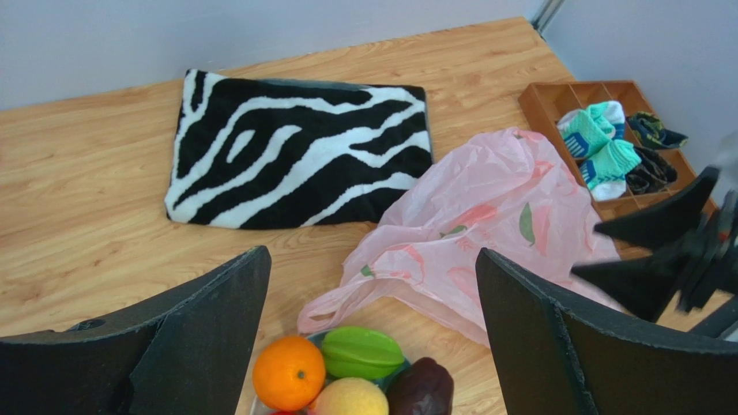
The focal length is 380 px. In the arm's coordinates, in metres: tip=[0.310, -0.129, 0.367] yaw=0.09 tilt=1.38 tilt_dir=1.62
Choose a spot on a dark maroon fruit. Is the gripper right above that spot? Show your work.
Dark maroon fruit: pixel (421, 388)
Where the gripper would land: (322, 356)
Gap right in the image ≈ 0.106 m
Gap up in the image ≈ -0.032 m
Image right, in the arm's axes = (cos(yaw), sin(yaw)) = (cos(0.09), sin(0.09)) = (0.996, 0.090)
Image up, in the arm's axes = (-sin(yaw), cos(yaw)) = (-0.090, 0.996)
Move = gap right · image right + gap up · image up = 0.106 · (0.996, 0.090) + (-0.032) · (-0.090, 0.996) = (0.108, -0.022) m
Goal = tip + move = (0.310, -0.129) + (0.108, -0.022) = (0.418, -0.151) m
Length of the move = √(0.108² + (-0.022)²) = 0.110 m
Lined up (within 0.02 m)? 0.110 ≥ 0.02, so no
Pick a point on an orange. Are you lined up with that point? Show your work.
Orange: pixel (288, 376)
Where the gripper would land: (322, 356)
Gap right in the image ≈ -0.034 m
Gap up in the image ≈ -0.023 m
Image right, in the arm's axes = (cos(yaw), sin(yaw)) = (cos(0.09), sin(0.09)) = (0.996, 0.090)
Image up, in the arm's axes = (-sin(yaw), cos(yaw)) = (-0.090, 0.996)
Move = gap right · image right + gap up · image up = -0.034 · (0.996, 0.090) + (-0.023) · (-0.090, 0.996) = (-0.032, -0.026) m
Goal = tip + move = (0.310, -0.129) + (-0.032, -0.026) = (0.278, -0.155) m
Length of the move = √((-0.032)² + (-0.026)²) = 0.041 m
Lined up (within 0.02 m)? 0.041 ≥ 0.02, so no
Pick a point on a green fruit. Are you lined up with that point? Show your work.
Green fruit: pixel (362, 353)
Where the gripper would land: (322, 356)
Gap right in the image ≈ 0.044 m
Gap up in the image ≈ 0.004 m
Image right, in the arm's axes = (cos(yaw), sin(yaw)) = (cos(0.09), sin(0.09)) = (0.996, 0.090)
Image up, in the arm's axes = (-sin(yaw), cos(yaw)) = (-0.090, 0.996)
Move = gap right · image right + gap up · image up = 0.044 · (0.996, 0.090) + 0.004 · (-0.090, 0.996) = (0.043, 0.008) m
Goal = tip + move = (0.310, -0.129) + (0.043, 0.008) = (0.353, -0.121) m
Length of the move = √(0.043² + 0.008²) = 0.044 m
Lined up (within 0.02 m)? 0.044 ≥ 0.02, so no
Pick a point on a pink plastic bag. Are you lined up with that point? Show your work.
Pink plastic bag: pixel (498, 197)
Where the gripper would land: (322, 356)
Gap right in the image ≈ 0.200 m
Gap up in the image ≈ 0.183 m
Image right, in the arm's axes = (cos(yaw), sin(yaw)) = (cos(0.09), sin(0.09)) = (0.996, 0.090)
Image up, in the arm's axes = (-sin(yaw), cos(yaw)) = (-0.090, 0.996)
Move = gap right · image right + gap up · image up = 0.200 · (0.996, 0.090) + 0.183 · (-0.090, 0.996) = (0.183, 0.200) m
Goal = tip + move = (0.310, -0.129) + (0.183, 0.200) = (0.493, 0.071) m
Length of the move = √(0.183² + 0.200²) = 0.271 m
Lined up (within 0.02 m)? 0.271 ≥ 0.02, so no
